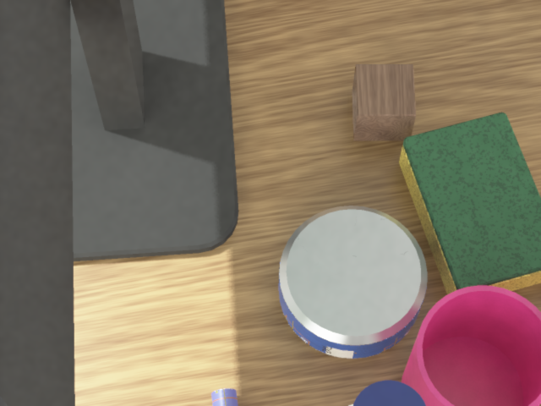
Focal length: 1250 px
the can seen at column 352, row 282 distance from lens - 710 millimetres
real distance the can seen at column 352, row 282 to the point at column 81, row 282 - 163 millimetres
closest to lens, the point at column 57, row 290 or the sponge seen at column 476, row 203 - the point at column 57, row 290
